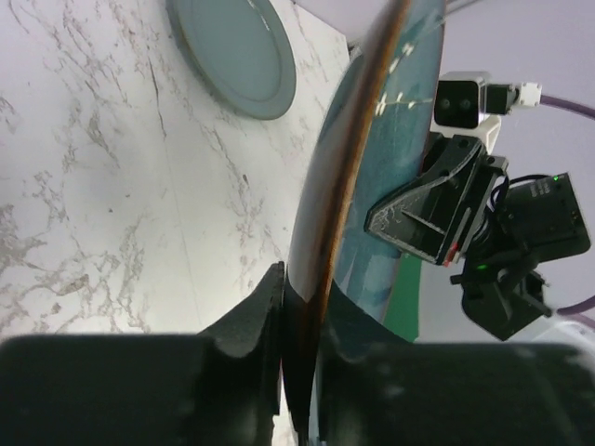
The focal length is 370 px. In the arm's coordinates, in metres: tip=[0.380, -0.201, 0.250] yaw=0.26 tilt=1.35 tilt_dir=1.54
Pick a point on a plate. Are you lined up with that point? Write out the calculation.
Plate: at (236, 39)
Going straight down, the gripper lands at: (64, 307)
Offset right in the picture: about 0.135 m
Offset up in the picture: about 0.370 m
Picture right, in the arm's axes = (cos(yaw), sin(yaw)) = (cos(0.26), sin(0.26)) = (0.966, 0.257)
Picture up, in the arm's axes = (-sin(yaw), cos(yaw)) = (-0.257, 0.966)
Move = offset right * picture right + offset up * picture up = 0.135 * (0.966, 0.257) + 0.370 * (-0.257, 0.966) = (0.035, 0.392) m
New position = tip + move = (0.380, -0.201) + (0.035, 0.392) = (0.415, 0.191) m
Distance to move = sqrt(0.035^2 + 0.392^2) = 0.394 m
Lined up (within 0.02 m)? 0.394 >= 0.02, so no
